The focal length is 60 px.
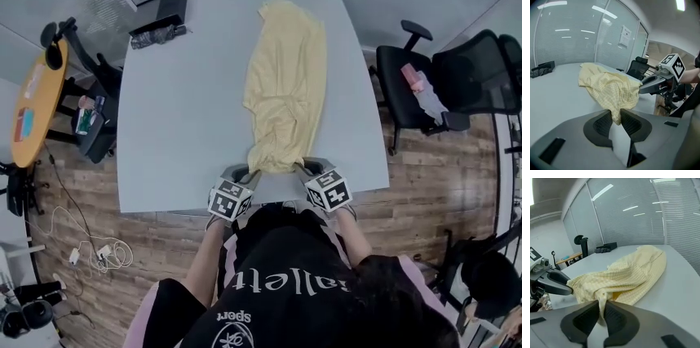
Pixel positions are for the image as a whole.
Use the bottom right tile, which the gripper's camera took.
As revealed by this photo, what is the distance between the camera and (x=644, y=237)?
2.698 ft

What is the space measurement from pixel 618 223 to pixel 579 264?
0.870 meters

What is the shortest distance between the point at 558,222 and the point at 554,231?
49.2cm

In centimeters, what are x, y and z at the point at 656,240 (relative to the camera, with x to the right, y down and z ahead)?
(55.0, -30.5, 74.9)

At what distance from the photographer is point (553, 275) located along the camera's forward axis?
0.134 metres

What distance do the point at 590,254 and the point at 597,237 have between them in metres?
0.632

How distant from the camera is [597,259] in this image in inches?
21.84

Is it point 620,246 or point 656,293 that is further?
point 620,246

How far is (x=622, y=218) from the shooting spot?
2.804 feet

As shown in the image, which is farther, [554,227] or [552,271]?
[554,227]

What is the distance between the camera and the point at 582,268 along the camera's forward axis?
0.421m

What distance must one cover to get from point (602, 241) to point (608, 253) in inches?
29.34

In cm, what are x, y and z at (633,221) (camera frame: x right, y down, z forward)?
(27.8, -58.8, 80.0)

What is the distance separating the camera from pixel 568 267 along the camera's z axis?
53.5cm

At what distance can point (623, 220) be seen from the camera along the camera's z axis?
86.3 centimetres

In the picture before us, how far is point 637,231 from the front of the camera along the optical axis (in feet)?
2.758

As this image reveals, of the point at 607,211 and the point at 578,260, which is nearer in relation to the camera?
the point at 607,211
